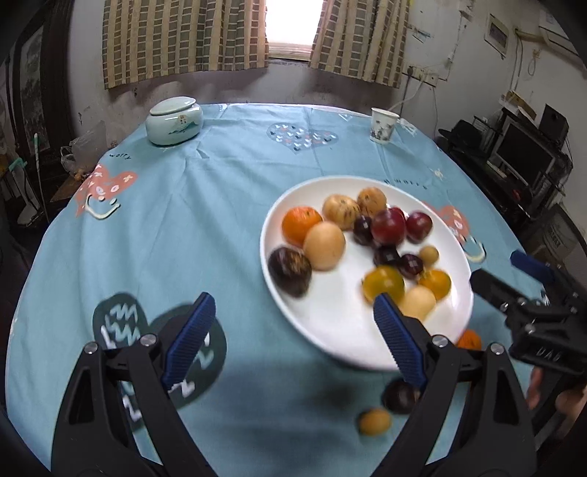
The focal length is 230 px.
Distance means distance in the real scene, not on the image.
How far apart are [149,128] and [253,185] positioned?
29.6 centimetres

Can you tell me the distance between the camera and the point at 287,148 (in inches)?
17.08

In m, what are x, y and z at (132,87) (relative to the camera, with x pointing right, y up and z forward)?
(-0.876, 0.788, 0.795)

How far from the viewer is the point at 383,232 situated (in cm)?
21.8

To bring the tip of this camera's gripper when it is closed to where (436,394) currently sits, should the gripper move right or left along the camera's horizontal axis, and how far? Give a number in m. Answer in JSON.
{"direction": "right", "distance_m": 0.043}

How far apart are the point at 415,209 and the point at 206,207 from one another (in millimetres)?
296

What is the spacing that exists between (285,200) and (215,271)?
0.11 meters

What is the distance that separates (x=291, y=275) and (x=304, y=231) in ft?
0.20

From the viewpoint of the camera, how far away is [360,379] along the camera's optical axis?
6.32 inches

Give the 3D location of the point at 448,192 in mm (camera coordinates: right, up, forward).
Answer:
(323, 85, 385)

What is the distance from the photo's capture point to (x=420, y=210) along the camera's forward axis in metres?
0.29

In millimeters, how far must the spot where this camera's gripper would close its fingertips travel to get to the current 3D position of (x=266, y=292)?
90

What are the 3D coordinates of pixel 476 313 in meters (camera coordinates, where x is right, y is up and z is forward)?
(0.241, -0.105, 0.209)

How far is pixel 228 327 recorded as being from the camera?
18.6 cm

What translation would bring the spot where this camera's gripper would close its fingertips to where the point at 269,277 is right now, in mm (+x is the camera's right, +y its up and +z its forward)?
(-20, -3, 59)

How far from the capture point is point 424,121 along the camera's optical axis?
1088mm

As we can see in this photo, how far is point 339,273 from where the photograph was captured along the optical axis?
23.3cm

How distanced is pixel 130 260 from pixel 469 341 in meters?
0.38

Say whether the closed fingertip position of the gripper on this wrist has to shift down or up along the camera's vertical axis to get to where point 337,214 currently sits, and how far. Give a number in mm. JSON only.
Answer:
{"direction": "up", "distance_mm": 56}

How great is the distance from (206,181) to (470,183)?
22.89 inches

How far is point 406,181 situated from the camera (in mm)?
396

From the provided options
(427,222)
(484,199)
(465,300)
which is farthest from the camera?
(484,199)

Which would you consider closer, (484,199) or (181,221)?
(181,221)

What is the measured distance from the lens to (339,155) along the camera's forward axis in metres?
0.43

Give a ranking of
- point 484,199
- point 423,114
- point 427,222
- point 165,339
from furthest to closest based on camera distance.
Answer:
point 423,114
point 484,199
point 427,222
point 165,339

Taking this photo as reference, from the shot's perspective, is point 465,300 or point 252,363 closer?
point 252,363

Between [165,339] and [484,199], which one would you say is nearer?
[165,339]
